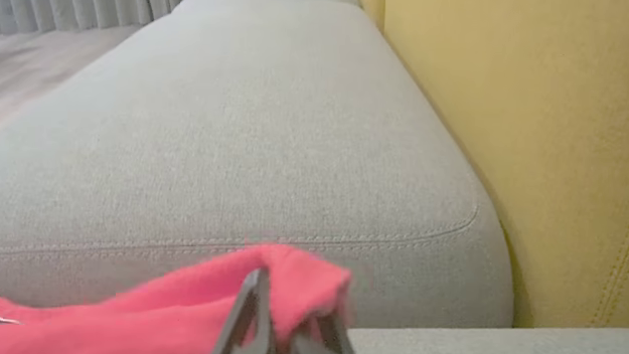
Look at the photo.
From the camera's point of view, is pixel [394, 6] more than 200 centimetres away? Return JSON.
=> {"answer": false}
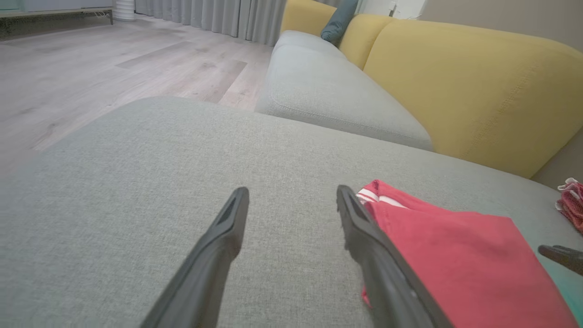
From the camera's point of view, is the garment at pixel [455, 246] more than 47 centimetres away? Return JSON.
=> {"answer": false}
